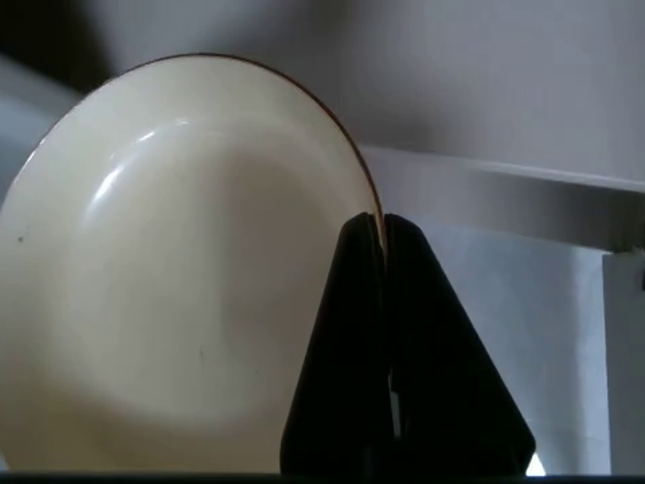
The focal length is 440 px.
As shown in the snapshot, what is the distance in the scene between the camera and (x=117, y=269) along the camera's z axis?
173 millimetres

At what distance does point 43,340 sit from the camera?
0.543 feet

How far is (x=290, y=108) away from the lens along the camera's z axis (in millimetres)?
147

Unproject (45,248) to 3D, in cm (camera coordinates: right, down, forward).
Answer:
(-10.3, 0.2, 16.7)

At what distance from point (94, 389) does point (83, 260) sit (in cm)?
4.9

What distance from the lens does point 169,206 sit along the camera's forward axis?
0.17 m

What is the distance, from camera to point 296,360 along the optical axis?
154 mm

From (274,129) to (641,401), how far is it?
0.39m

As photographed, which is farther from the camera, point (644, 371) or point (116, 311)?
point (644, 371)

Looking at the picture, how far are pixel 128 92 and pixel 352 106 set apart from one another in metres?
0.14

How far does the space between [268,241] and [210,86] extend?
0.190 feet

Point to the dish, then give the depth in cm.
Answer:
[175,269], 17.0 cm

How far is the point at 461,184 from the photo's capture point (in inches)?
19.87

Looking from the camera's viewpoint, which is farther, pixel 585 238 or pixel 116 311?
pixel 585 238

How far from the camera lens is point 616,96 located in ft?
0.72

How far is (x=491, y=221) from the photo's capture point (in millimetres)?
495

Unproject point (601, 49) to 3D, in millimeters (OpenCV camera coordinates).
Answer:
(149, -103, 224)

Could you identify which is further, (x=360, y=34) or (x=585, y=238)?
(x=585, y=238)
